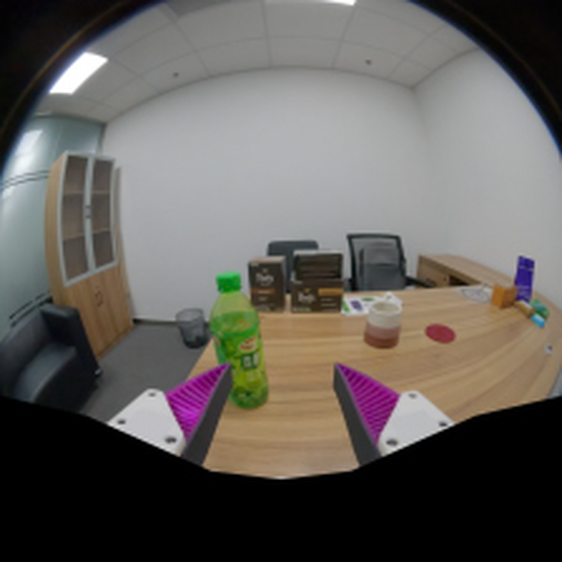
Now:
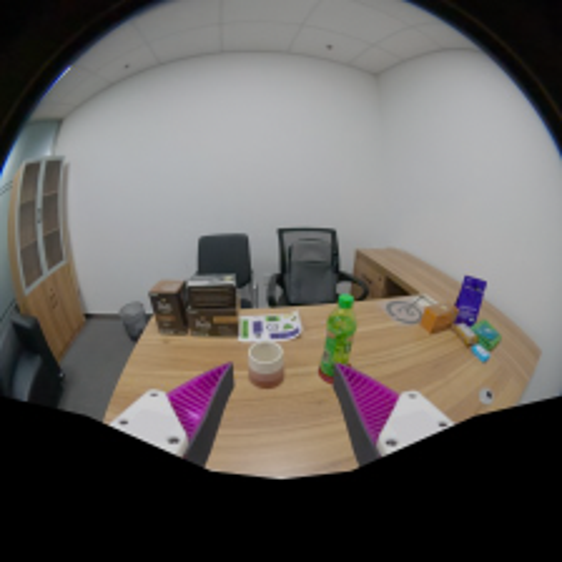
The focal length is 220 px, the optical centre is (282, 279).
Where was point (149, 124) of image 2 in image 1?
[208, 133]
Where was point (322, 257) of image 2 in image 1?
[391, 259]
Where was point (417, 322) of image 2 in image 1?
[487, 301]
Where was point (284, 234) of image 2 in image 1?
[354, 240]
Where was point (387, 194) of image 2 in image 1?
[441, 203]
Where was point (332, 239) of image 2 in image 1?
[397, 245]
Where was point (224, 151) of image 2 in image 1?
[287, 162]
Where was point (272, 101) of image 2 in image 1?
[327, 114]
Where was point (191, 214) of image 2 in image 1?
[257, 222]
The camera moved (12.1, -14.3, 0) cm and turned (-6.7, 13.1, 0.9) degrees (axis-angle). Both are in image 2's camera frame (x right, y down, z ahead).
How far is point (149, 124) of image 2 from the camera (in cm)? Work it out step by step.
Match in image 1: (208, 133)
Lens distortion: too large to triangulate
Depth ≈ 119.4 cm
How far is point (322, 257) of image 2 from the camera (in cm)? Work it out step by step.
Match in image 1: (391, 259)
Lens distortion: too large to triangulate
Depth ≈ 136.0 cm
